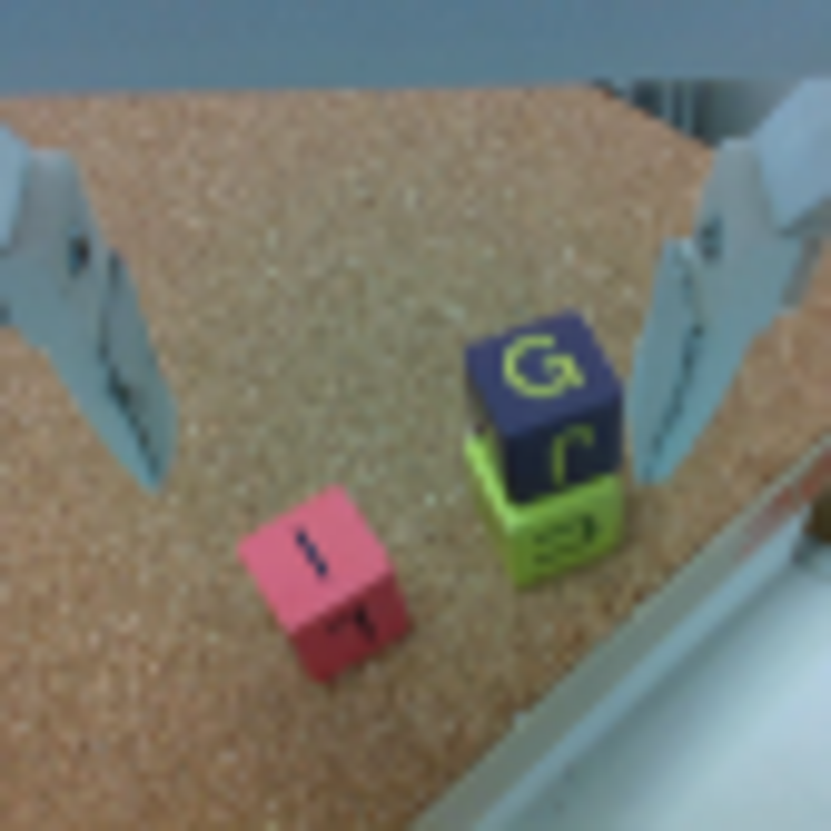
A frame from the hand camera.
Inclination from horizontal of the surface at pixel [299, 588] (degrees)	1
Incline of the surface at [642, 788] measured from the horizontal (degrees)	1
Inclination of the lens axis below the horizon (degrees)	53
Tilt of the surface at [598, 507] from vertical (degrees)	3
